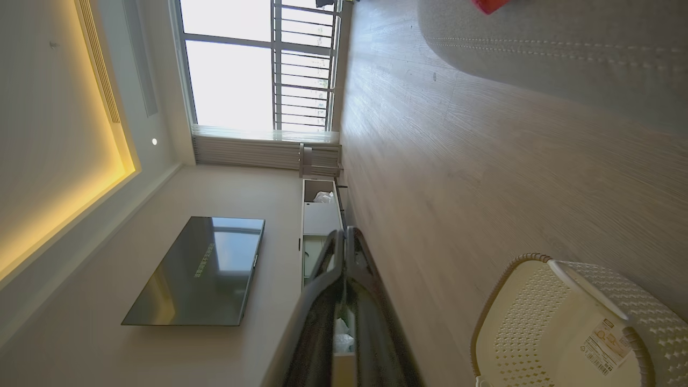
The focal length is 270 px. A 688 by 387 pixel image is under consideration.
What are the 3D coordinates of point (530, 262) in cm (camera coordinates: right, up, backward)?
(28.1, -10.3, -39.3)

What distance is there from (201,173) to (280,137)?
3.598 feet

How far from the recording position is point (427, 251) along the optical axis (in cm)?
104.0

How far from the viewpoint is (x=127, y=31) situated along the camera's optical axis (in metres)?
2.518

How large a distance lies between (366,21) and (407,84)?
1.253 m

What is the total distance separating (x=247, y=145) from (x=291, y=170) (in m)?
0.646

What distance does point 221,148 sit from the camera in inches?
136.21

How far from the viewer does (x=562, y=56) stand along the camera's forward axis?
17.8 centimetres

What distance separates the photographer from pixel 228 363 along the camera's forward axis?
153.8cm

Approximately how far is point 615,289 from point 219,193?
324.0 cm

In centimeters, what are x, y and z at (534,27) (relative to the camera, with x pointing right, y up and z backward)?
(13.7, 11.9, -18.5)

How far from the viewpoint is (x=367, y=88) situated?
2.086 meters

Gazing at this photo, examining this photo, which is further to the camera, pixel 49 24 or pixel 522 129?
pixel 49 24

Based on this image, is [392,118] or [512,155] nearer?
[512,155]

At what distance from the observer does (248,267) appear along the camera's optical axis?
207.2cm

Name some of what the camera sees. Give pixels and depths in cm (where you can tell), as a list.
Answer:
- low cabinet [320, 215]: 221.6 cm
- seat [537, 43]: 18.9 cm
- wall television [204, 269]: 203.0 cm
- window [236, 64]
- basket [516, 274]: 41.1 cm

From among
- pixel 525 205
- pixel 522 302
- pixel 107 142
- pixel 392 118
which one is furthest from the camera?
pixel 107 142

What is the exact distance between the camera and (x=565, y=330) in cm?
44.6
